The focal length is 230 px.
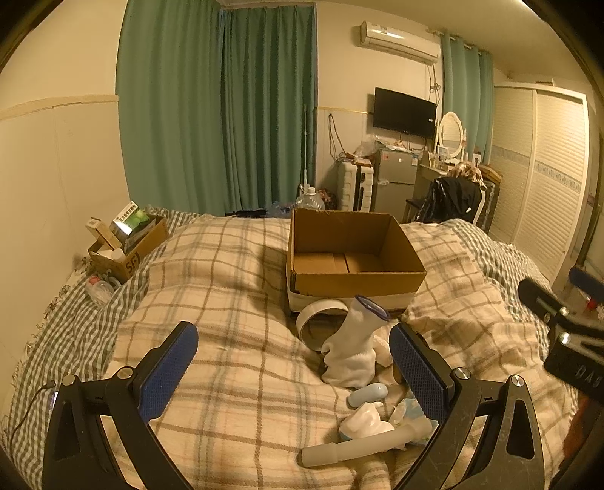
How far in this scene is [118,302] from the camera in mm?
376

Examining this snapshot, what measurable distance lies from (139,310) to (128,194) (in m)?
0.670

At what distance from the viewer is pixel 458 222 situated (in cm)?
51.6

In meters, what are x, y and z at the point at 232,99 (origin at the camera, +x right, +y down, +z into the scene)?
(-0.598, -1.560, 1.843)

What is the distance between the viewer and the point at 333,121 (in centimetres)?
197.5

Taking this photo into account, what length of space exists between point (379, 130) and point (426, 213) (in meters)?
1.165

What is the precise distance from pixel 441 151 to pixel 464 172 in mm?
931

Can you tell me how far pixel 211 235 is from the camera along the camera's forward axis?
0.453 m

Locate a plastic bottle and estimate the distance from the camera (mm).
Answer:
(99, 290), 393 mm

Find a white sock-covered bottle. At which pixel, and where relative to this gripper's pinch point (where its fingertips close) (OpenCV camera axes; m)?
(355, 351), offset (0.079, 0.084, 0.141)

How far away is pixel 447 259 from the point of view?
16.59 inches

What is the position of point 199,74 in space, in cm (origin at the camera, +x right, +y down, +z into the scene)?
(-69.3, -136.7, 121.9)

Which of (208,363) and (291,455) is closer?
(291,455)

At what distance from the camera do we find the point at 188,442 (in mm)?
138

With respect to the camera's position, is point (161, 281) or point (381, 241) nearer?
point (161, 281)

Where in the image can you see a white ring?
[319,320]

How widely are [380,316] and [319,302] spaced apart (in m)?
0.094

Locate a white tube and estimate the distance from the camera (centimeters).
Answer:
(362, 447), 15.4 centimeters

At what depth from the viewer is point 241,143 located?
2.103 m

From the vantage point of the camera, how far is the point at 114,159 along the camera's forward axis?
1.949 feet

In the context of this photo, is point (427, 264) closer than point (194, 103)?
Yes
